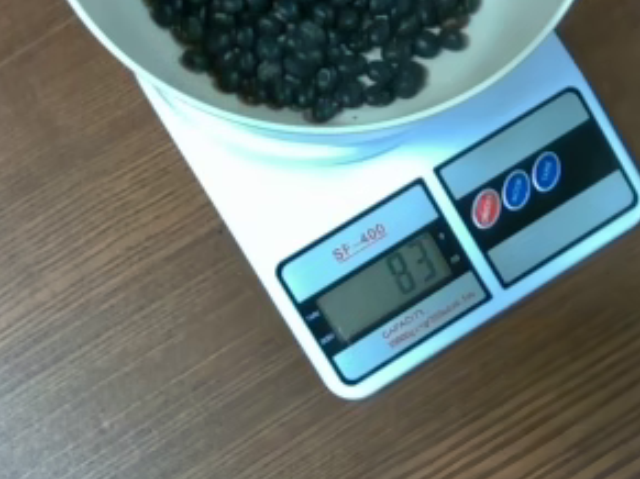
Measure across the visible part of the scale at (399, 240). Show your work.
Physical size ≈ 15.0 cm
Edge pixels: (244, 250), (567, 53)
Size in the image = √((567 - 244)² + (250 - 53)²) = 378 px
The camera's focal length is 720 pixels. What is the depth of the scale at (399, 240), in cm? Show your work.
Depth = focal length · physical size / size in the image = 720 · 15.0 / 378 = 28.6 cm
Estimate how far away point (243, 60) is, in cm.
25.4
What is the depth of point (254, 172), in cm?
27.3
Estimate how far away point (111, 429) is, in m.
0.287
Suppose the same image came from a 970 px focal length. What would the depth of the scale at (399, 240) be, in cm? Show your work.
Depth = focal length · physical size / size in the image = 970 · 15.0 / 378 = 38.5 cm
